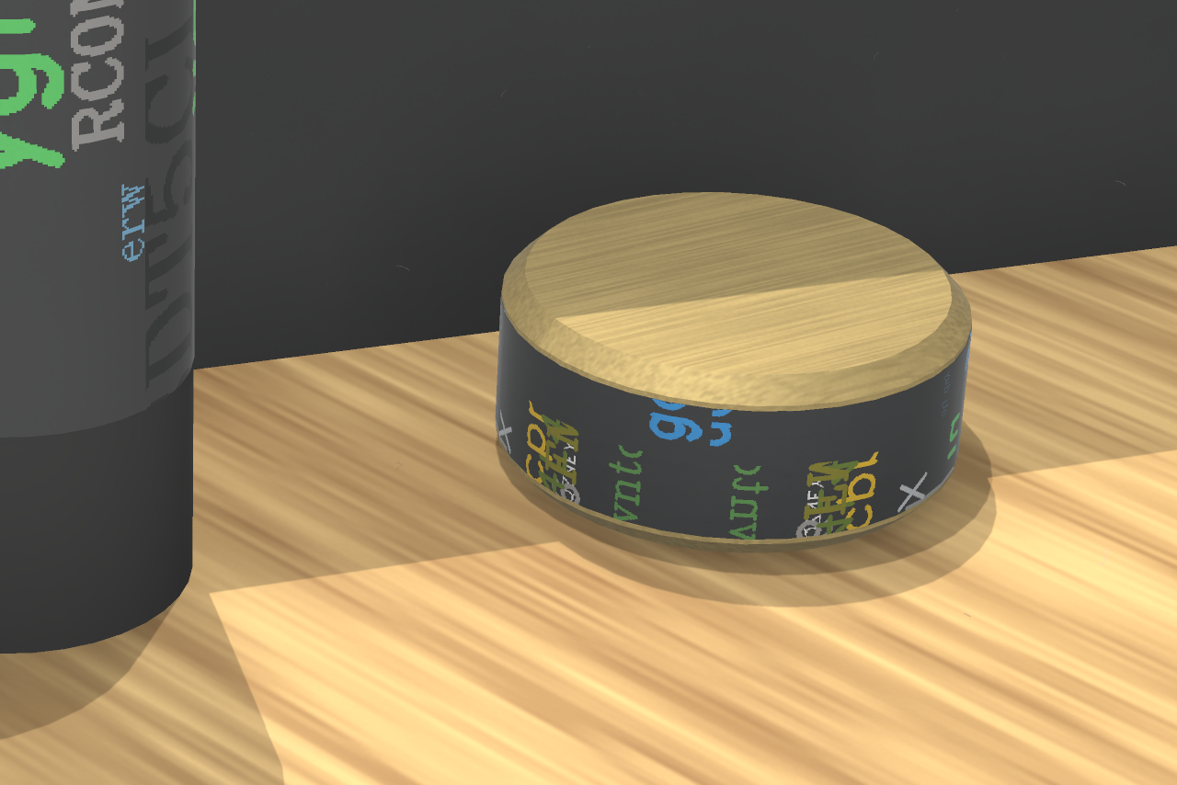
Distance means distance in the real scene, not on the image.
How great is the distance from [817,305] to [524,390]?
5.4 cm

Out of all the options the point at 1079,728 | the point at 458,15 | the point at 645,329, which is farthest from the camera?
the point at 458,15

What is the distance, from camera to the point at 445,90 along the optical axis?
27.61 inches

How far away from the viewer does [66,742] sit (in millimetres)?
589

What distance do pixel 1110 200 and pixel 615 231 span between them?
13.1 centimetres

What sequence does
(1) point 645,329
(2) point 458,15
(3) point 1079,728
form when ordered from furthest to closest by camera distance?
(2) point 458,15
(1) point 645,329
(3) point 1079,728

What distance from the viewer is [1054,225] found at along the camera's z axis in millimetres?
768

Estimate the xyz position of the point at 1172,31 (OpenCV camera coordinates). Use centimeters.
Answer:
(11.8, -7.3, 75.8)

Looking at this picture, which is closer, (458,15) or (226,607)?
(226,607)

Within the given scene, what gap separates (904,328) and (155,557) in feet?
0.454

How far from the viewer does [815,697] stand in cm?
61.3

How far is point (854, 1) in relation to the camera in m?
0.726

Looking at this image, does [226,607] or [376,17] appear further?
[376,17]

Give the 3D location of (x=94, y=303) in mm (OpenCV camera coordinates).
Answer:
(-78, -14, 589)

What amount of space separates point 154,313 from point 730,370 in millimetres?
103

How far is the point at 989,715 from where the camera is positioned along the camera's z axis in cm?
61.1

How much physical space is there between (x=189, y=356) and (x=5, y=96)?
0.218ft

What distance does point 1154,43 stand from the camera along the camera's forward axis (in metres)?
0.757

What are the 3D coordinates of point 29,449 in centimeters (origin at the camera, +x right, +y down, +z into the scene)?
(-8.9, 0.9, 59.6)

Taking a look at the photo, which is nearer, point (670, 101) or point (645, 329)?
point (645, 329)

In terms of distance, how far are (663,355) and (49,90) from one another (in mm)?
127

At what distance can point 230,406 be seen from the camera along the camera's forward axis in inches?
27.35

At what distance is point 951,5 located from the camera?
2.412 ft
